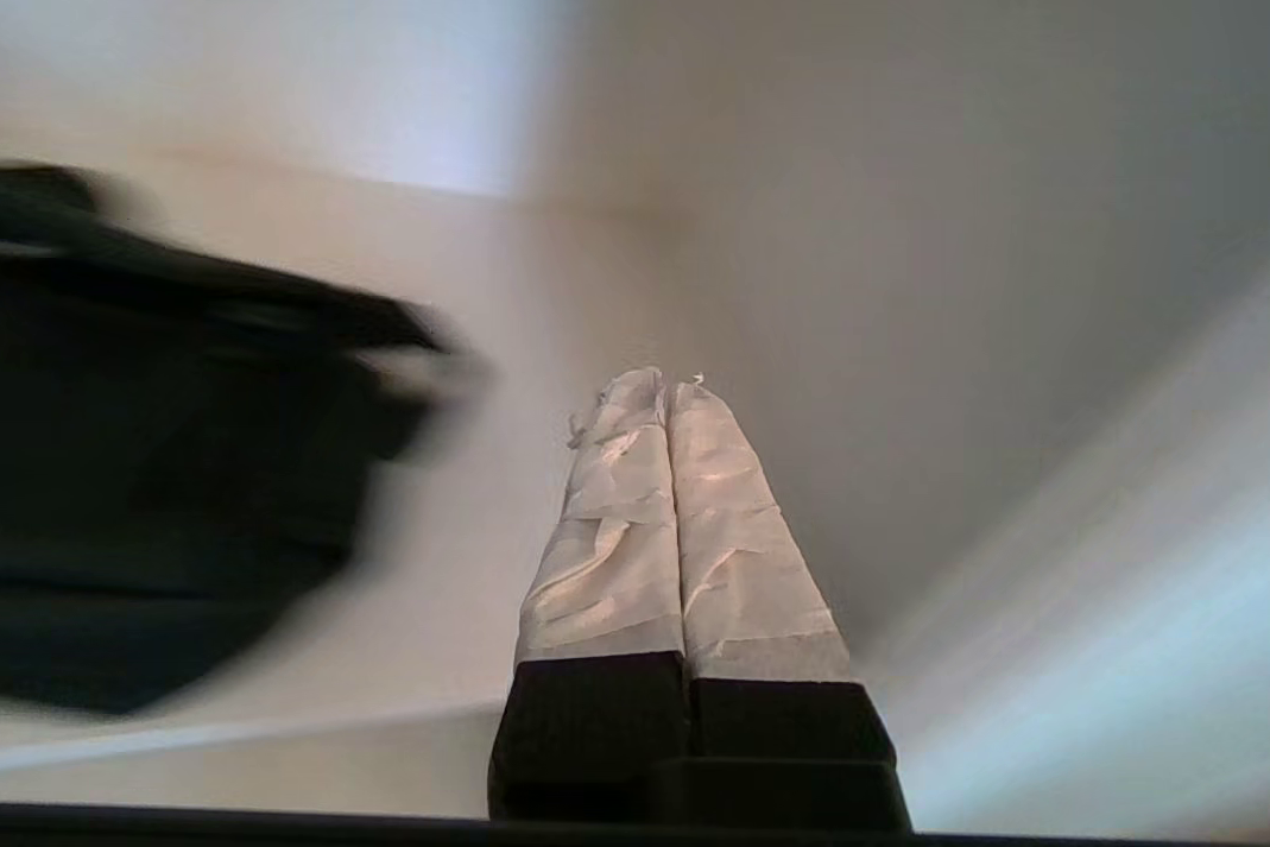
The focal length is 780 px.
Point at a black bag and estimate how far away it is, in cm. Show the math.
Pixel: (111, 421)
Opposite edges: (67, 704), (134, 236)
Size in the image = √((134 − 67)² + (704 − 236)²) = 473 px
True size ≈ 22.1 cm
Depth = focal length × true size / size in the image = 780 × 22.1 / 473 = 36.4 cm
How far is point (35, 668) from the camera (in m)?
0.29
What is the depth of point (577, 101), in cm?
67.7
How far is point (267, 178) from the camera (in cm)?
66.2
